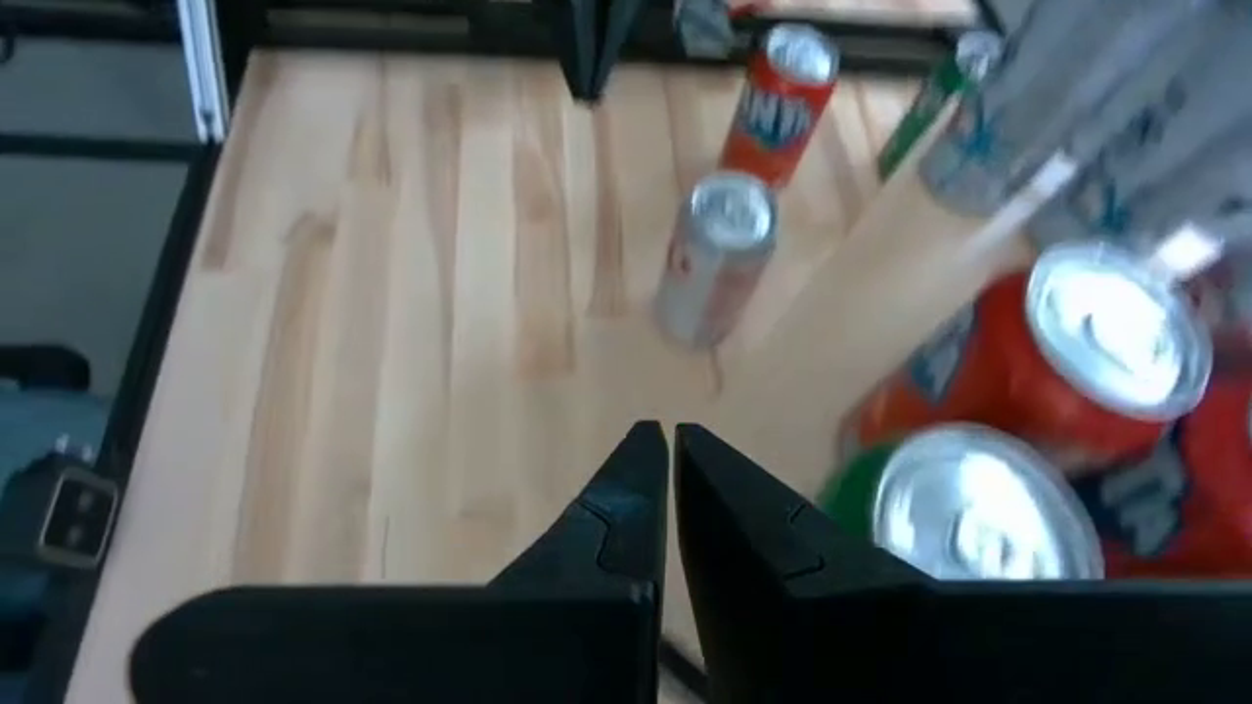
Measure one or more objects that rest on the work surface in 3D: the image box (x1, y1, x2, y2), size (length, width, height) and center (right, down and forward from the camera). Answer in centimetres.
1. silver soda can: [653, 170, 777, 348], [6.2, 5.8, 12.2], [5.4, -5.2, 42.8] cm

